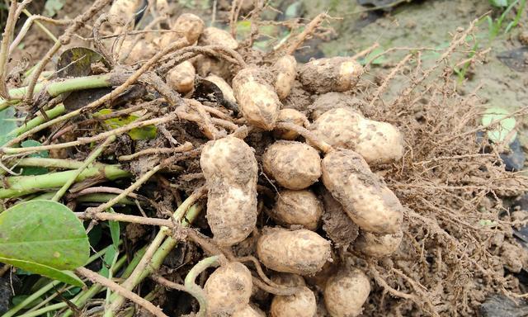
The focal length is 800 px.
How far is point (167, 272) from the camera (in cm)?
29.8
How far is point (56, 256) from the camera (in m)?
0.267
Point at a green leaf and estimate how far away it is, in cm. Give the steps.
Location: (126, 120)
Endpoints: (96, 113), (155, 136)
Span in pixels = sqrt((155 - 96)^2 + (136 - 113)^2) = 63 px
Real span ≈ 2.5 cm
Distance from the camera = focal length * real span / span in pixels = 800 * 2.5 / 63 = 31.7 cm
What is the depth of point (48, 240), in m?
0.268
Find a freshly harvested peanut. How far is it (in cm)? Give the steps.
Location: (230, 189)
Endpoints: (227, 137), (233, 243)
Span in pixels = sqrt((233 - 227)^2 + (243 - 137)^2) = 106 px
Real span ≈ 3.6 cm
Distance from the camera = focal length * real span / span in pixels = 800 * 3.6 / 106 = 27.2 cm
